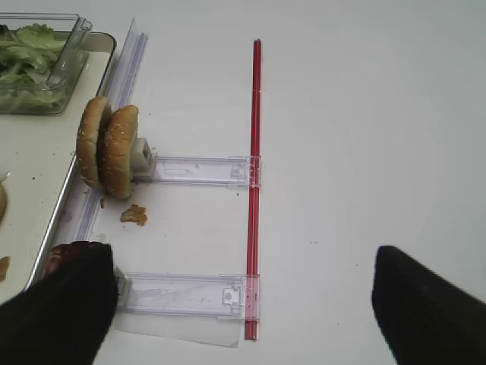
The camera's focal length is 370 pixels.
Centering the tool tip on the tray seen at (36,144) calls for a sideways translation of 23 cm to the left.
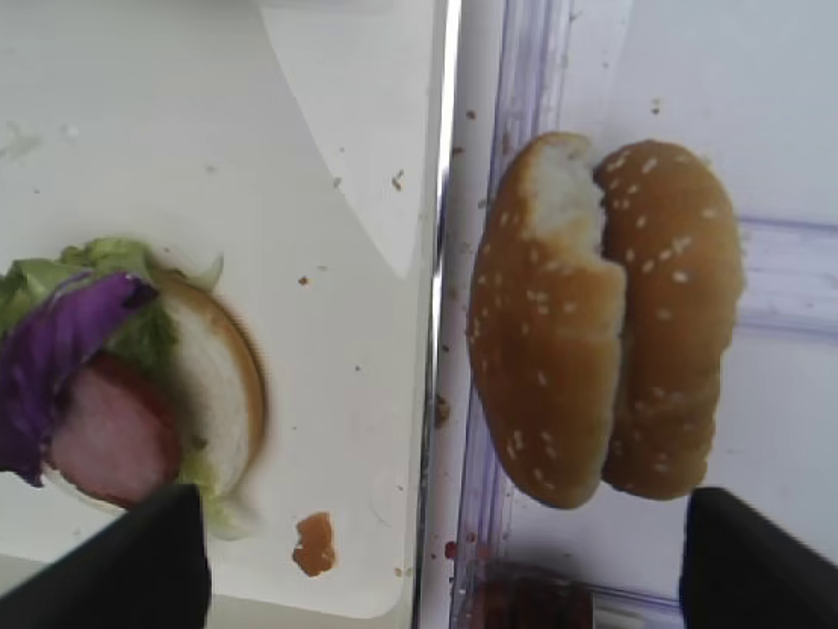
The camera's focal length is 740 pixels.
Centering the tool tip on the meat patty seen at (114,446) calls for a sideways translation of 10 cm to the left.
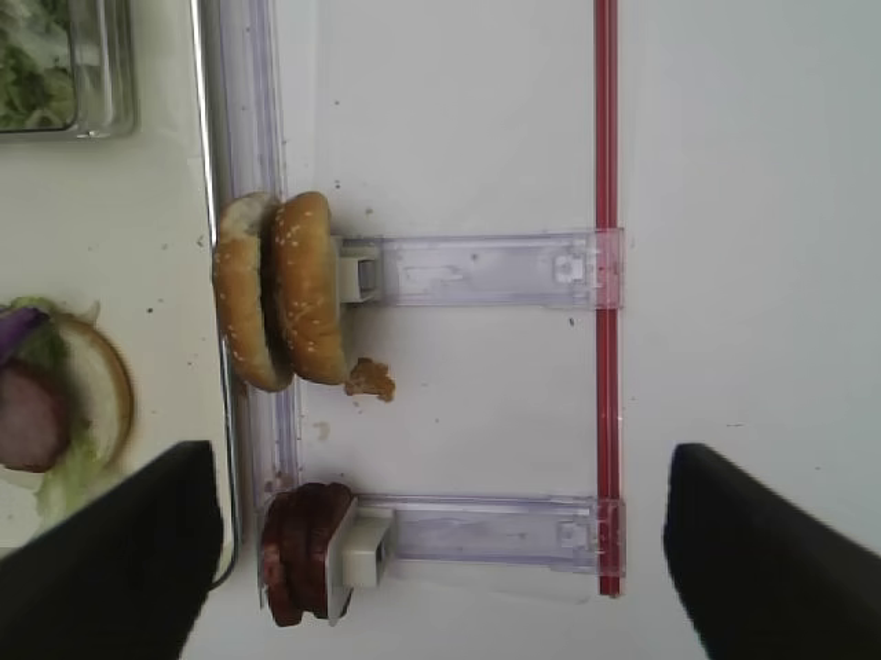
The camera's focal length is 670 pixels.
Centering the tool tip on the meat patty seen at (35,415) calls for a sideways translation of 20 cm to the left.
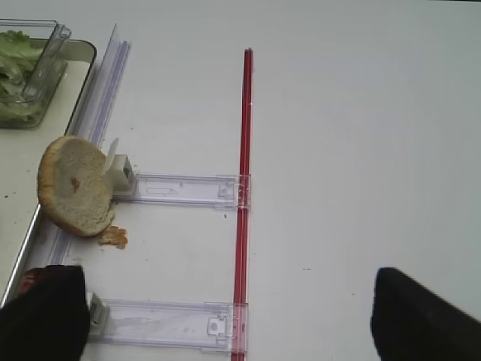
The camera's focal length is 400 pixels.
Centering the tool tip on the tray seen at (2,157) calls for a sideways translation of 24 cm to the left.
